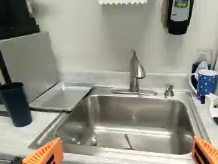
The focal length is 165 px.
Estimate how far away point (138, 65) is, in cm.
84.7
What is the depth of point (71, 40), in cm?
95.7
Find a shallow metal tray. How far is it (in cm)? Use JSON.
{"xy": [62, 98], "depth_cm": 89.0}
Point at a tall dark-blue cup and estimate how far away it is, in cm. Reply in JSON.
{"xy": [16, 105], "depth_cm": 61.7}
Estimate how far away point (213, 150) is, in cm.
14.7
